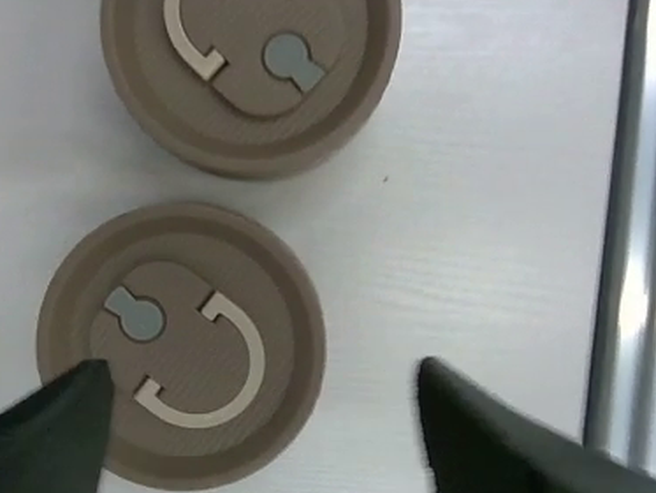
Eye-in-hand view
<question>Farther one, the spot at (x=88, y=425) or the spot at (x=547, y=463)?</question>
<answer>The spot at (x=88, y=425)</answer>
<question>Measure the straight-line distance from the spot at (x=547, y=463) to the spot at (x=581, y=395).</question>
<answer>0.265m</answer>
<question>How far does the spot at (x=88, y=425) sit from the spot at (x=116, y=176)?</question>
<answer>0.218m</answer>
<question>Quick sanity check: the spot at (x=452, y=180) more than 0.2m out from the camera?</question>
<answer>Yes</answer>
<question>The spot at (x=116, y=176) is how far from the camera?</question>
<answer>0.323m</answer>
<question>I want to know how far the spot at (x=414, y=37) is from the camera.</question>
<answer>0.329m</answer>
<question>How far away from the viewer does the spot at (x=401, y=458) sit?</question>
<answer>0.332m</answer>
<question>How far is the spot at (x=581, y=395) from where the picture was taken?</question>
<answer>0.336m</answer>
